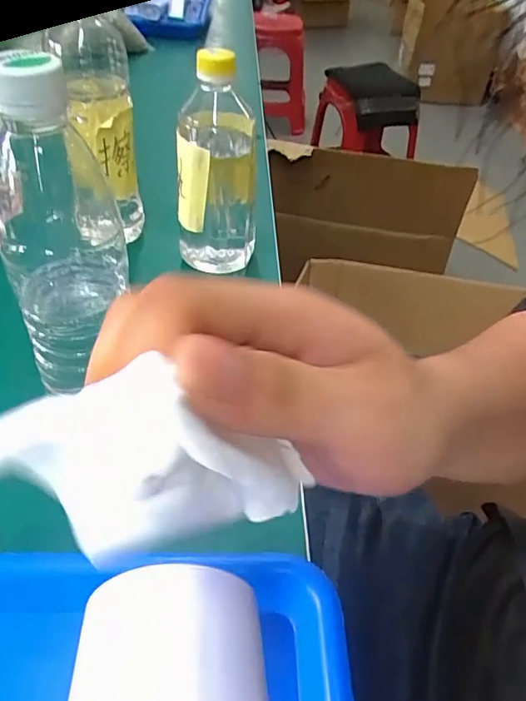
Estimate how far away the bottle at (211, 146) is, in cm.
45.7
